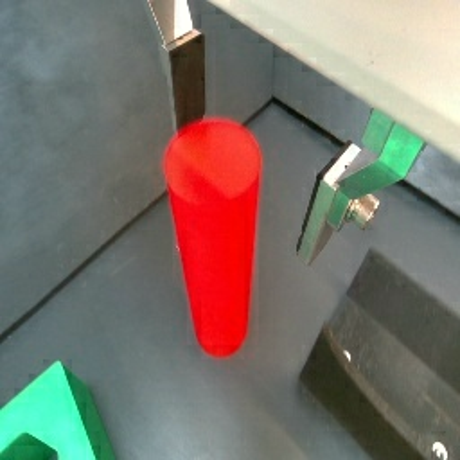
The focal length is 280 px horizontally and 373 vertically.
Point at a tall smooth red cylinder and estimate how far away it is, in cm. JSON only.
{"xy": [212, 166], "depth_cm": 14.0}
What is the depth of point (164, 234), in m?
0.312
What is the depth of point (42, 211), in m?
0.267
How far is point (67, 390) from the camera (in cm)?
18.8
